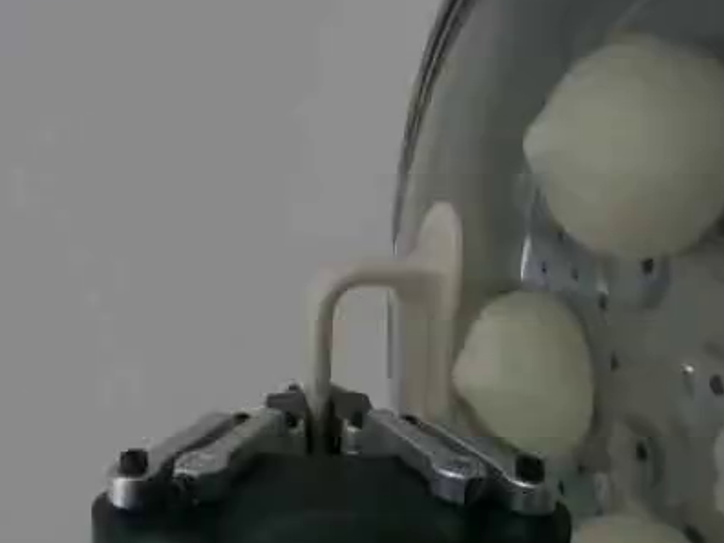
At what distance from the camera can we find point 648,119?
0.196 meters

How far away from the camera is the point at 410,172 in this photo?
11.66 inches

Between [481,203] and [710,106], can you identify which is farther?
[481,203]

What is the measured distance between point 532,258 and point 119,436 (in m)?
0.385

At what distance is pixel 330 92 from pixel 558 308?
0.944 feet

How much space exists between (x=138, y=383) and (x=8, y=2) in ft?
1.078

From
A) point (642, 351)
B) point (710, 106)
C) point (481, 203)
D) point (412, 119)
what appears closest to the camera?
point (710, 106)

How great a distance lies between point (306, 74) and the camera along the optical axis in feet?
1.607

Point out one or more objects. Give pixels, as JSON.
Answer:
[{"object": "smooth cream plastic handle", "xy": [324, 328]}, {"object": "baozi", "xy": [638, 145]}]

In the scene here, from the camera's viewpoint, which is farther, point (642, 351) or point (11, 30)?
point (11, 30)

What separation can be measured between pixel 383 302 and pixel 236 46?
24.7 centimetres

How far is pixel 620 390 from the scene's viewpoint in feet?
0.856

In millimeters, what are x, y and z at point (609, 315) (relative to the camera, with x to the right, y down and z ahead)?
(102, 18, 268)

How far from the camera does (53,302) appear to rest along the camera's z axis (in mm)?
482

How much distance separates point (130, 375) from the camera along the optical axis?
0.503m

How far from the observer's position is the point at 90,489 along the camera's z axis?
1.676 ft

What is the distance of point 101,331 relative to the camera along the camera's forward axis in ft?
1.617

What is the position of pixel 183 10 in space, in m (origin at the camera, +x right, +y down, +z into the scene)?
(-0.144, -0.211, 0.464)
